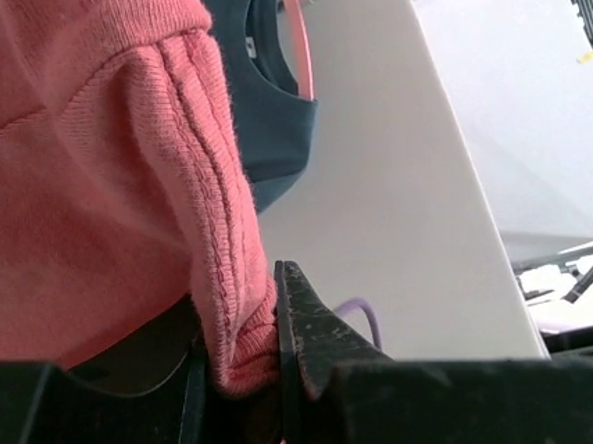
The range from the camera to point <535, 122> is 76in.
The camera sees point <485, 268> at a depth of 31in.
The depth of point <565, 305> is 80in.
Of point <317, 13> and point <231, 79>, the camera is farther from point <317, 13>.
